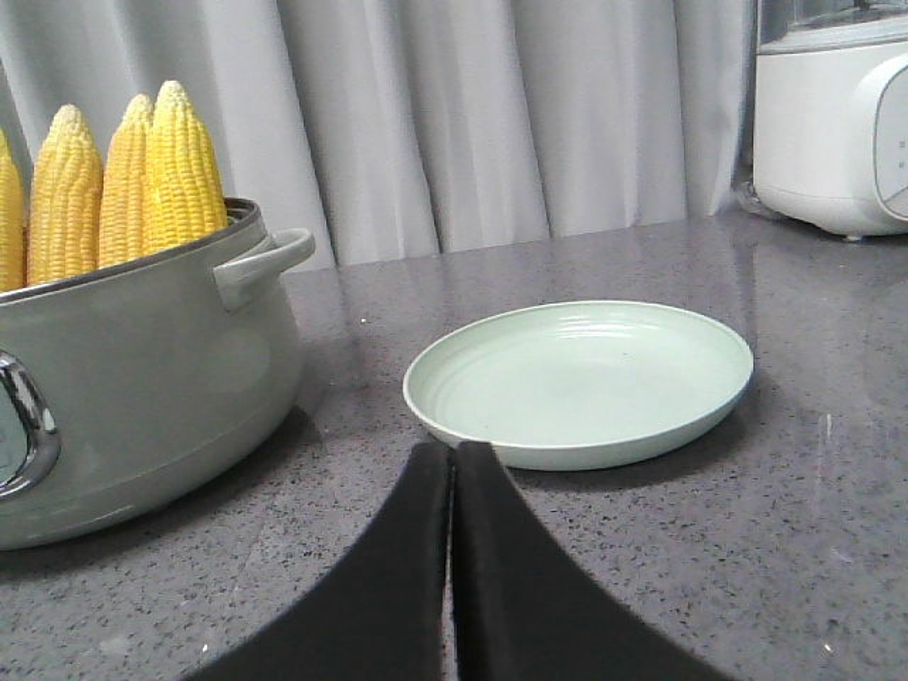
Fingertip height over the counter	132 millimeters
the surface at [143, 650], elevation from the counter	0 millimeters
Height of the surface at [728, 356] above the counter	25 millimeters
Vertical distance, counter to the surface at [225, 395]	58 millimeters
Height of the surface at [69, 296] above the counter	130 millimeters
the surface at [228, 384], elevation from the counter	62 millimeters
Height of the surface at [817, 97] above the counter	129 millimeters
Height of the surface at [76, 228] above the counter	137 millimeters
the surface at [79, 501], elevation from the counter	37 millimeters
